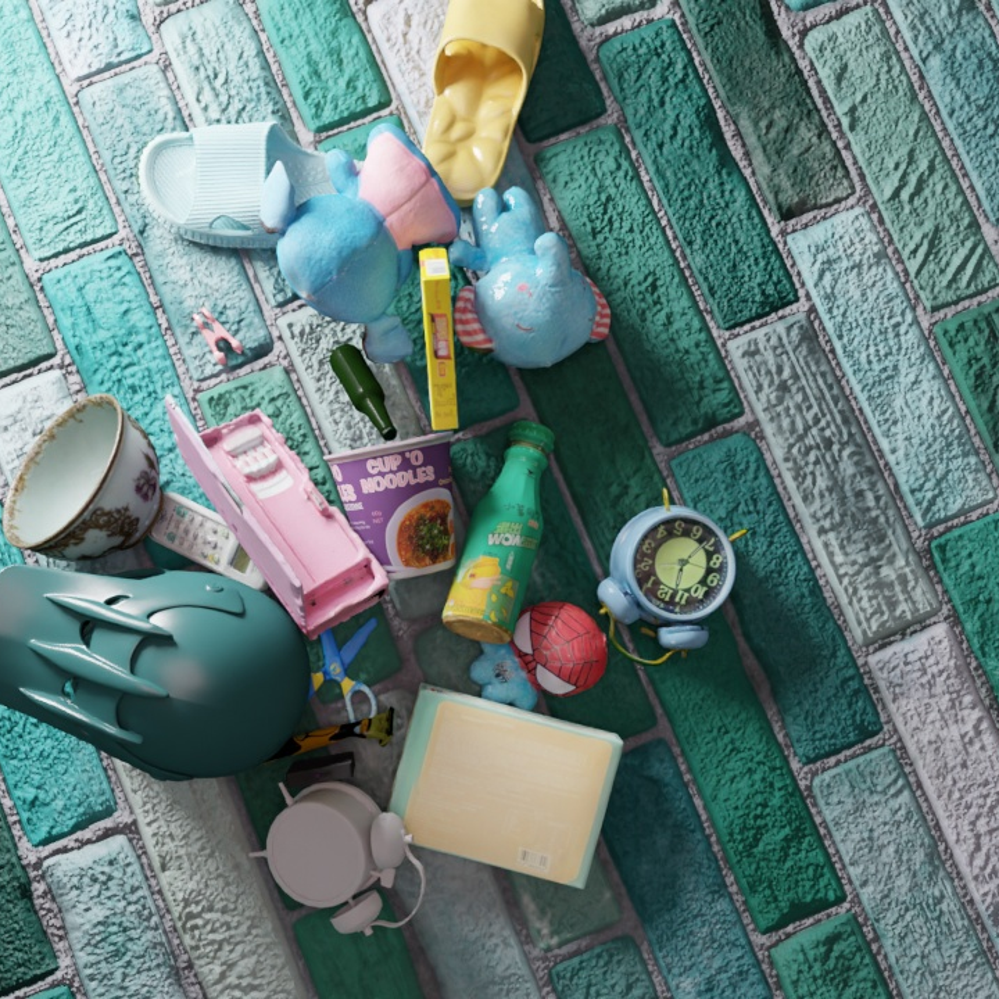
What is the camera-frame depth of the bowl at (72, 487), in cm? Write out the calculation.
Edges: (88, 395), (87, 559)
True size across the view ≈ 15.0 cm
Size in pixels = √((88 − 87)² + (559 − 395)²) = 164 px
Focal length ≈ 1270 px
Depth = focal length × true size ÷ size in pixels = 1270 × 15.0 ÷ 164 = 116.2 cm
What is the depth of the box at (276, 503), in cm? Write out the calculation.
Edges: (171, 396), (339, 623)
True size across the view ≈ 25.0 cm
Size in pixels = √((339 − 171)² + (623 − 396)²) = 282 px
Depth = focal length × true size ÷ size in pixels = 1270 × 25.0 ÷ 282 = 112.6 cm
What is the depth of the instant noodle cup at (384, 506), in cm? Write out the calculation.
Edges: (387, 442), (417, 576)
True size across the view ≈ 12.7 cm
Size in pixels = √((417 − 387)² + (576 − 442)²) = 137 px
Depth = focal length × true size ÷ size in pixels = 1270 × 12.7 ÷ 137 = 117.7 cm
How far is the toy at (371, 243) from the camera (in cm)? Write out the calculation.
Edges: (379, 123), (377, 363)
True size across the view ≈ 22.4 cm
Size in pixels = √((379 − 377)² + (363 − 123)²) = 240 px
Depth = focal length × true size ÷ size in pixels = 1270 × 22.4 ÷ 240 = 118.5 cm
